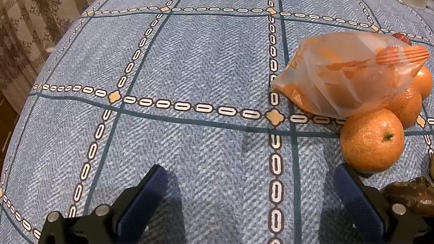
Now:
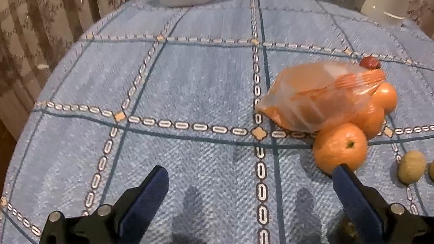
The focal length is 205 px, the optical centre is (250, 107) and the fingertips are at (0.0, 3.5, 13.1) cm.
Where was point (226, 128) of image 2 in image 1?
[235, 109]
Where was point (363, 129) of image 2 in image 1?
[400, 118]
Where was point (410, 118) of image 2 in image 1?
out of view
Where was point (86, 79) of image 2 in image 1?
[83, 56]
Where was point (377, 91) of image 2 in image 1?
[418, 72]
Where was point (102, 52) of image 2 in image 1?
[101, 28]
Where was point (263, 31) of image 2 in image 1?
[280, 0]
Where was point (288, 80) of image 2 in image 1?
[315, 50]
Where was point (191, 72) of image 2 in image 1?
[197, 44]
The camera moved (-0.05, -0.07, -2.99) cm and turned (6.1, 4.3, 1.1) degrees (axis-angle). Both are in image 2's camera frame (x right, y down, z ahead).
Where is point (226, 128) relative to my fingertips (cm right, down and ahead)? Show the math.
Match in image 1: (235, 109)
Lens distortion: small
With the camera's turn undone = (235, 109) rotated by (-6.1, -4.3, -1.1) degrees = (220, 131)
Parallax in x = 220 - 226 = -6 px, too small to triangulate
Estimated depth ~ 16.3 cm
Right of the camera = (x - centre x) * depth / focal length = (226 - 250) * 16.3 / 205 = -1.9 cm
Down from the camera = (y - centre y) * depth / focal length = (128 - 107) * 16.3 / 205 = 1.7 cm
Offset = (right, down, depth) - fingertips = (-1.9, 1.7, 16.3) - (0.0, 3.5, 13.1) = (-1.9, -1.8, 3.2) cm
Between the fingers? no
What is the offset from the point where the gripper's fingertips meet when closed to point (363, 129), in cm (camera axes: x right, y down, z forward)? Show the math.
Match in image 1: (400, 118)
Lens distortion: too large to triangulate
Estimated depth ~ 14.0 cm
Right of the camera ~ 8.7 cm
Down from the camera ~ 1.7 cm
Offset = (right, down, depth) - fingertips = (8.7, 1.7, 14.0) - (0.0, 3.5, 13.1) = (8.7, -1.8, 0.9) cm
Between the fingers? no
